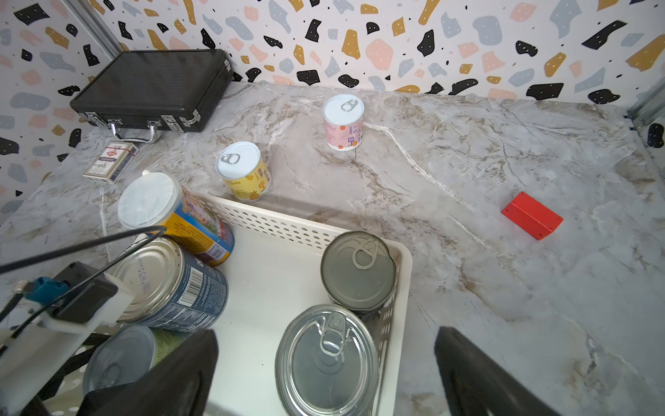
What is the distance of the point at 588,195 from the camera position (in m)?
0.36

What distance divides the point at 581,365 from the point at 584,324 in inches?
1.79

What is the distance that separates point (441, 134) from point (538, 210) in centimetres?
19.6

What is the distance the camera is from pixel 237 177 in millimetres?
366

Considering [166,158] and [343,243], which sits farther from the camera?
[166,158]

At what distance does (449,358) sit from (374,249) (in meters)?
0.15

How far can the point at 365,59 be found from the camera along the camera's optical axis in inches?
20.08

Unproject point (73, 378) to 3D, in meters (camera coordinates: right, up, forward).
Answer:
(-0.278, -0.175, 0.255)

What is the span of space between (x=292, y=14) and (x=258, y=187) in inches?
13.60

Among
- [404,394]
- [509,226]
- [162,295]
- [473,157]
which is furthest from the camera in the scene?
[473,157]

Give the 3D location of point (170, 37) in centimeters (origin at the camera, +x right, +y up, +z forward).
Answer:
(-38.7, 38.9, 57.6)

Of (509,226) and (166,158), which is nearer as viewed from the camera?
(509,226)

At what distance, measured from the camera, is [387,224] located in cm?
36.7

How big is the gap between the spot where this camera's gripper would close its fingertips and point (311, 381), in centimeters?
12.5

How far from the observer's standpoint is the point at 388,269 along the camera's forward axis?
0.742ft

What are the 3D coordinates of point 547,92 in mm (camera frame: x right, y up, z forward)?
(442, 215, 469)

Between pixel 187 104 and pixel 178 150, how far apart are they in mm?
92

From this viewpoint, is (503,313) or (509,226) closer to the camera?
(503,313)

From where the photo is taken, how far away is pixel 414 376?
0.27m

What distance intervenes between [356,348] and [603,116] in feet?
1.95

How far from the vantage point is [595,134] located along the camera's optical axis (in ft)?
1.34

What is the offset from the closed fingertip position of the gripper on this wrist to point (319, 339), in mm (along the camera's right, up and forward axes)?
(-8, -57, 107)

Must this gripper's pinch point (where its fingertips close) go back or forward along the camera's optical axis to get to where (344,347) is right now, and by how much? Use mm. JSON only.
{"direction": "forward", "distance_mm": 102}

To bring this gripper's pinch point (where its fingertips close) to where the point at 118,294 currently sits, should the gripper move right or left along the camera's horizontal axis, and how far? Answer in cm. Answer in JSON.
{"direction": "left", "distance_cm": 18.3}

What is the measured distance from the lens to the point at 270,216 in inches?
11.94

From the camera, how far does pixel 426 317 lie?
0.30 metres

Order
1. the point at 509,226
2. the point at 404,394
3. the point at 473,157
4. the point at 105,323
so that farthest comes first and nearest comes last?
the point at 473,157
the point at 509,226
the point at 404,394
the point at 105,323
